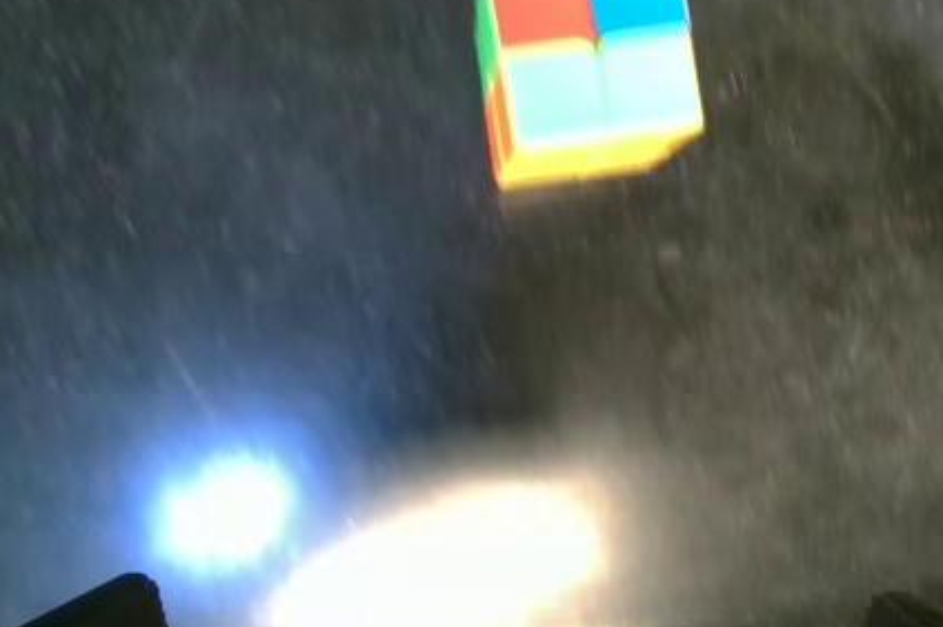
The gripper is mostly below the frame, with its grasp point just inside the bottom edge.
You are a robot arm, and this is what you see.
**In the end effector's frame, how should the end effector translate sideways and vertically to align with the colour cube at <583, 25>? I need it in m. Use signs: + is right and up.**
0.015, 0.065

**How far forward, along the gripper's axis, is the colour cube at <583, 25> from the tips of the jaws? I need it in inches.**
5.0

